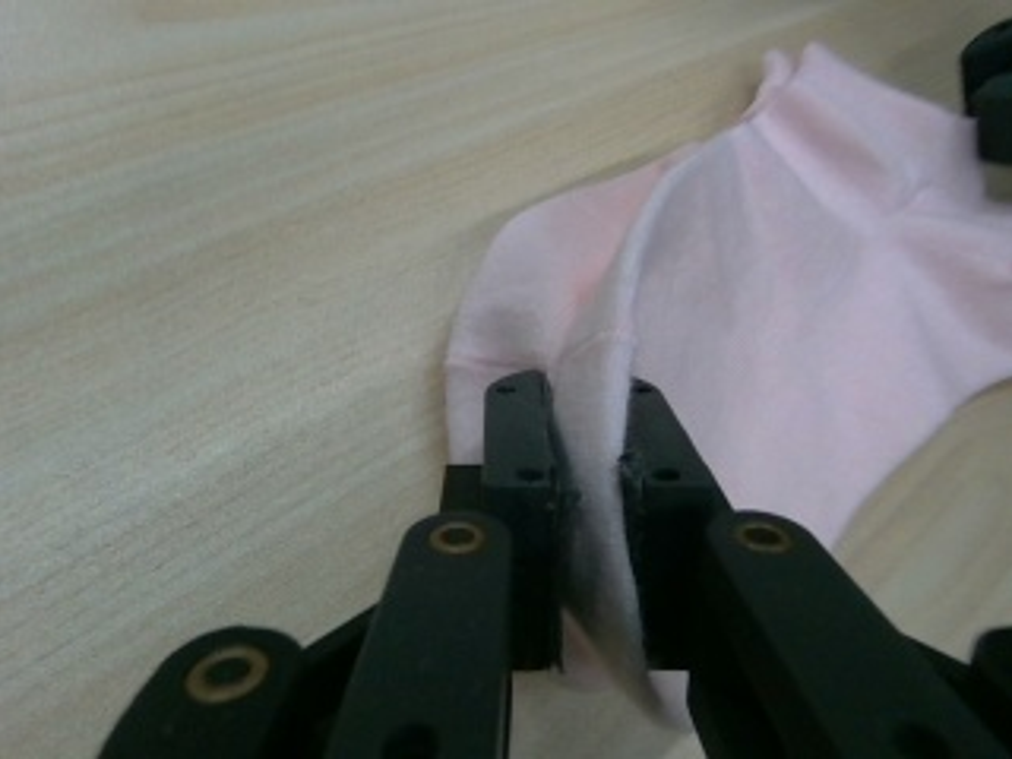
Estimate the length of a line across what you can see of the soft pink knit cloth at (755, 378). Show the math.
True span: about 8.3 cm
Edges: (575, 191), (866, 494)
Span in the image = sqrt((866 - 575)^2 + (494 - 191)^2) = 420 px
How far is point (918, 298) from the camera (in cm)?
16.4
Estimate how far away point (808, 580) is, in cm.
6.4
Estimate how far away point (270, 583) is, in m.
0.105
